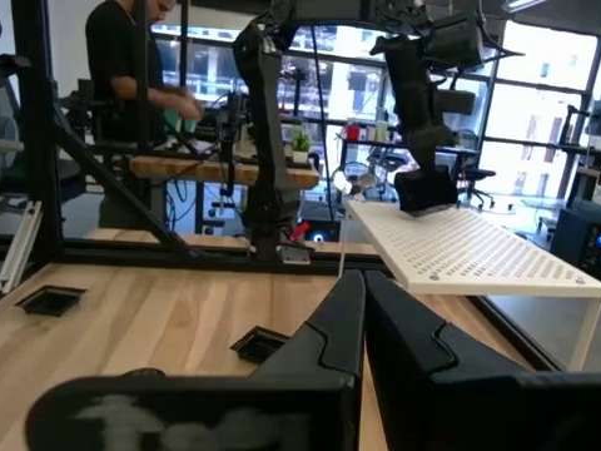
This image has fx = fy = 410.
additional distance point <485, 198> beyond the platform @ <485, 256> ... 4.25 meters.
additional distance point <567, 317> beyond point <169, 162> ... 0.72 meters.
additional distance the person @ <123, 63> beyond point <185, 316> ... 1.22 meters.
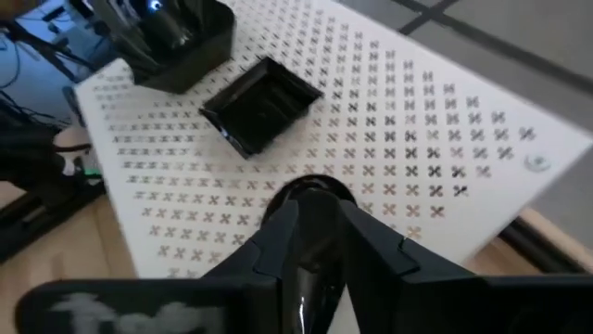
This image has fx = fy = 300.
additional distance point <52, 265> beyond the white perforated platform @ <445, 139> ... 0.22 meters.
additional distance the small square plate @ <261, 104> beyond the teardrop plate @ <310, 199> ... 0.05 meters.
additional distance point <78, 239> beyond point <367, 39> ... 0.17 meters.
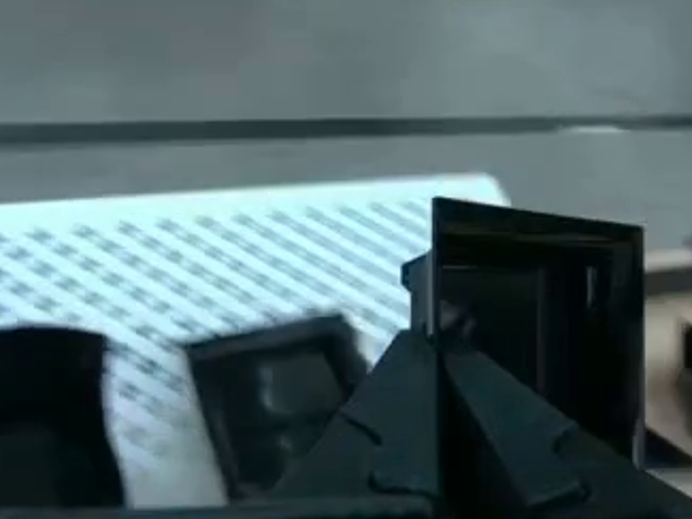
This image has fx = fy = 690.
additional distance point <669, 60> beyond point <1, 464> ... 2.39 meters.
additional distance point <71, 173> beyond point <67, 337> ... 1.37 meters.
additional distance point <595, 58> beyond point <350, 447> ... 2.41 meters.
